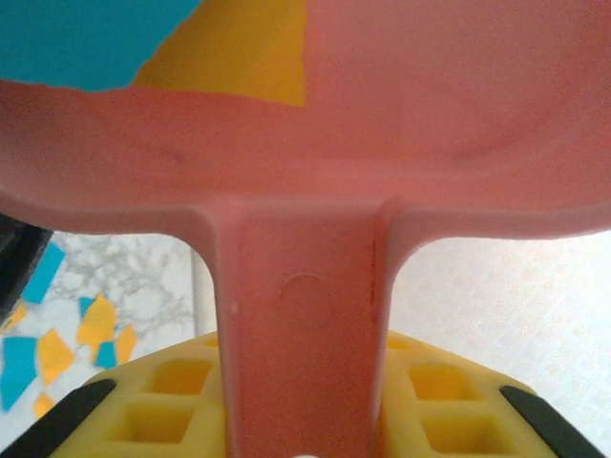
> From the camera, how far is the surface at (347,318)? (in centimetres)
6.0 cm.
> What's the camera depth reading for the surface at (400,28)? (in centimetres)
7.8 cm.
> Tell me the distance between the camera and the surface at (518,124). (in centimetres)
7.7 cm.
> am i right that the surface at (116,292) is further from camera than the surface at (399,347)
Yes.
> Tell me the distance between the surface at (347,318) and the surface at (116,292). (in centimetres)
57.9 cm.
